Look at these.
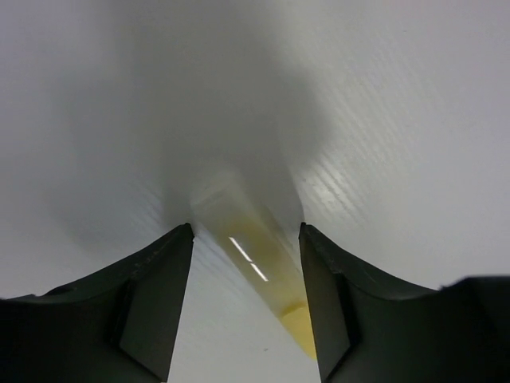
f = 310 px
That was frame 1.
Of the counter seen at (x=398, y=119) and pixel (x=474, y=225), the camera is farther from pixel (x=474, y=225).
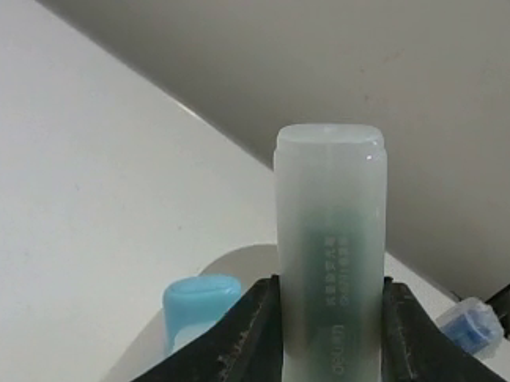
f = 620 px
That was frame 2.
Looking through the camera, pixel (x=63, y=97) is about 0.407 m away.
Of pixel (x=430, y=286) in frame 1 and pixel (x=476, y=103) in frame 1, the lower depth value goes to pixel (x=476, y=103) in frame 1.
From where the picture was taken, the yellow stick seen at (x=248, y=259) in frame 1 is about 0.159 m away.
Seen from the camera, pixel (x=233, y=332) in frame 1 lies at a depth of 0.179 m.
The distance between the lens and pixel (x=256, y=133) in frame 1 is 0.133 m.
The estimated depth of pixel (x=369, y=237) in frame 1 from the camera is 0.159 m.
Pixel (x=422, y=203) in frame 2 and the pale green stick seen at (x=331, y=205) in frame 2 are 0.453 m apart.
